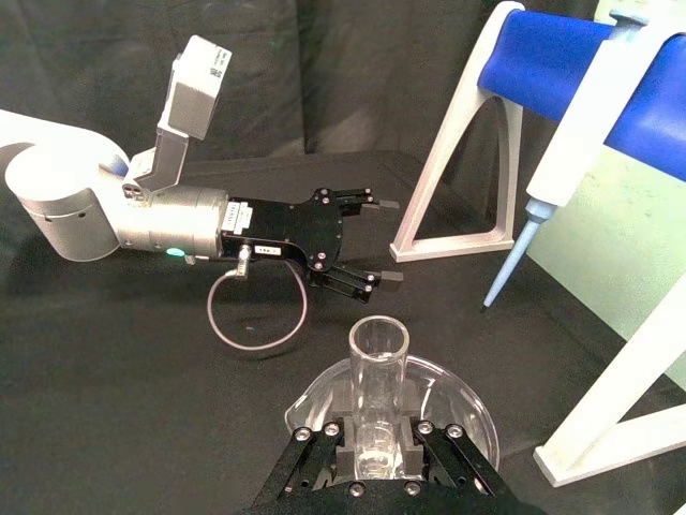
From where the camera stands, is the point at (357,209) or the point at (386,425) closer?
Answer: Of the two, the point at (357,209) and the point at (386,425), the one nearest the camera is the point at (386,425).
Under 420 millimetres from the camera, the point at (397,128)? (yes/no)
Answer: no
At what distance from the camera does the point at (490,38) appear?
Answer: Measured from the camera, the point at (490,38) is 390 millimetres away.
